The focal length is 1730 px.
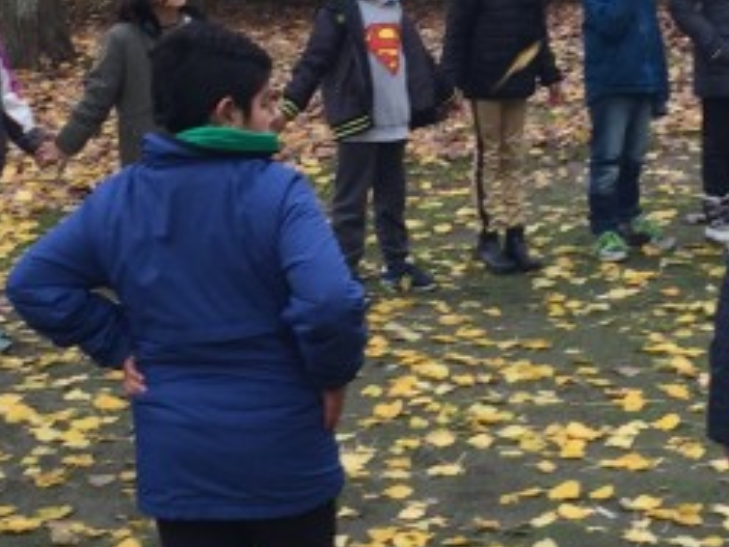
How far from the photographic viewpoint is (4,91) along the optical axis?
7421 mm

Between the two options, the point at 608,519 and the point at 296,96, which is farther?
the point at 296,96

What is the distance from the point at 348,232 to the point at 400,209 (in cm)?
32

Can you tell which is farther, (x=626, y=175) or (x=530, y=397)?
(x=626, y=175)

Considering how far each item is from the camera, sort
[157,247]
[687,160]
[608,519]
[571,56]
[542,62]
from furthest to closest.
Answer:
[571,56] → [687,160] → [542,62] → [608,519] → [157,247]

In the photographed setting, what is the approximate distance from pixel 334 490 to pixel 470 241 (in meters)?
6.14

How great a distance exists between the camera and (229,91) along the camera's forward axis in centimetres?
381

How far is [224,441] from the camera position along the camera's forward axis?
378 centimetres

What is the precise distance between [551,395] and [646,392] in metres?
0.39

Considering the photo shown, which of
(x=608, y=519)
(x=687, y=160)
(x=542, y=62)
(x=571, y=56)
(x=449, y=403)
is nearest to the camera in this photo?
(x=608, y=519)

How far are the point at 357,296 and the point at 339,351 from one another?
12cm

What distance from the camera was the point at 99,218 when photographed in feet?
12.7

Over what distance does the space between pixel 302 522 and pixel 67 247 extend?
0.81 metres

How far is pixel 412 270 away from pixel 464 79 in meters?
1.01

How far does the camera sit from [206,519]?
3.82 m

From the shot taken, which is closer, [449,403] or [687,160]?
[449,403]

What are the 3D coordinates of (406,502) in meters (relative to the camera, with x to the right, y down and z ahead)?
(0.14, 0.79, 6.09)

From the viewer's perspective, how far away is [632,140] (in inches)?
361

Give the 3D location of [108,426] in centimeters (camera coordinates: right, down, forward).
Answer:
(-103, 61, 695)

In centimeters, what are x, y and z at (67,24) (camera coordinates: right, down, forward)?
(-272, -228, 1572)

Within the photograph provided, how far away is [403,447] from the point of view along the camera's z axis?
664cm

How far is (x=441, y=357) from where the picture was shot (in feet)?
25.4

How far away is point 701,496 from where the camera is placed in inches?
237
